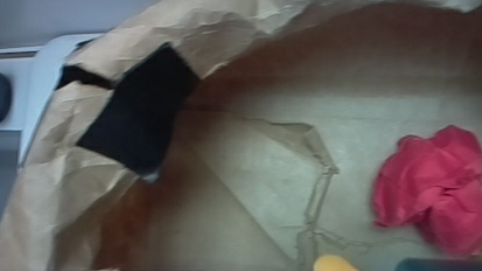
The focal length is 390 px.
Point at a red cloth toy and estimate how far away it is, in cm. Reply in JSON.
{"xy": [430, 181], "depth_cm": 14.9}
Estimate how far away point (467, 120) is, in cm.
18.9
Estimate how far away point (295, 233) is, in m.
0.197
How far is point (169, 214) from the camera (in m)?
0.206
